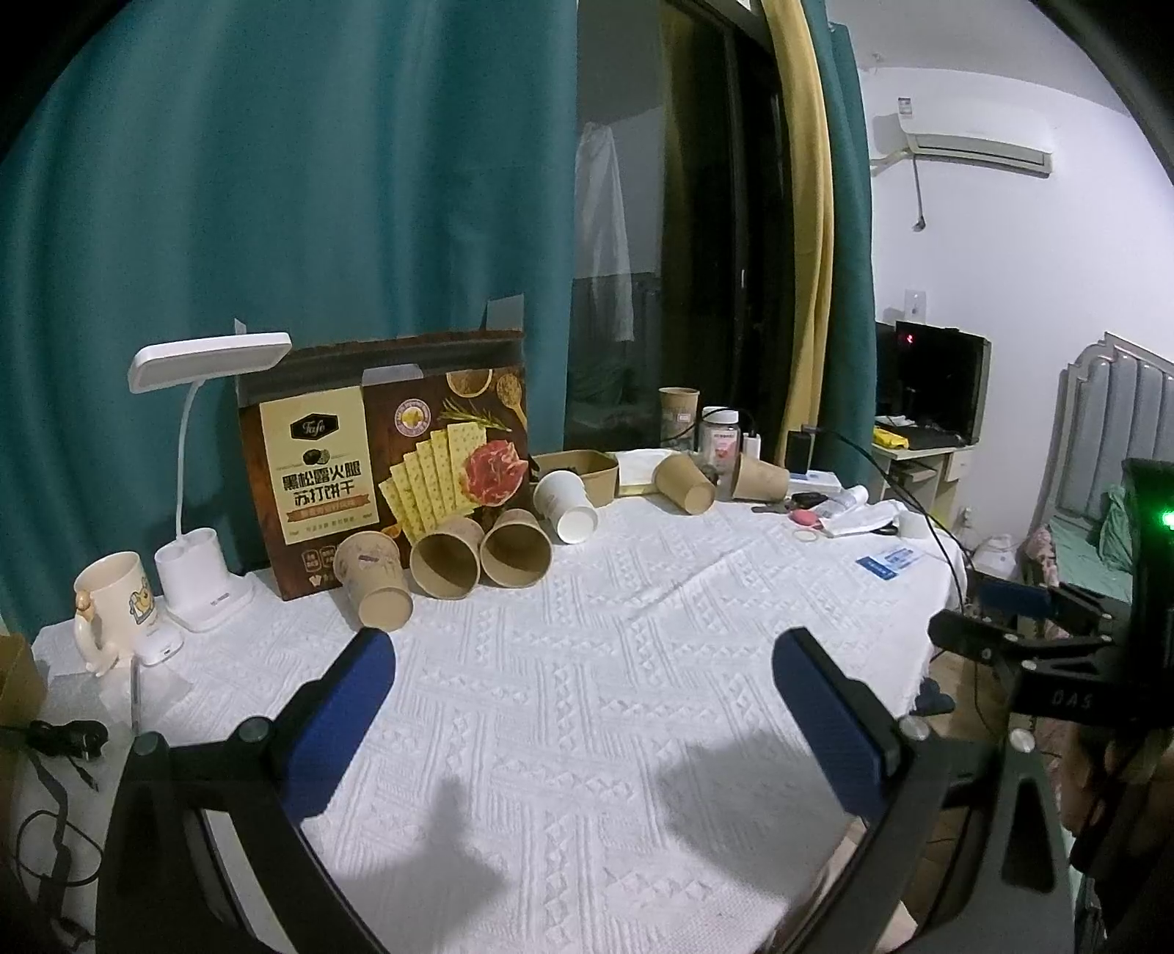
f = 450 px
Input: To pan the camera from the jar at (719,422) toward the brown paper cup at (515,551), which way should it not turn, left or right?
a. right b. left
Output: a.
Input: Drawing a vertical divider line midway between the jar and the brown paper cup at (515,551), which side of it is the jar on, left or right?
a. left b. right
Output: b.
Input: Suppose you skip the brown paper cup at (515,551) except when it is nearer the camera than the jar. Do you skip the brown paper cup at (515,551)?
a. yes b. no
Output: b.
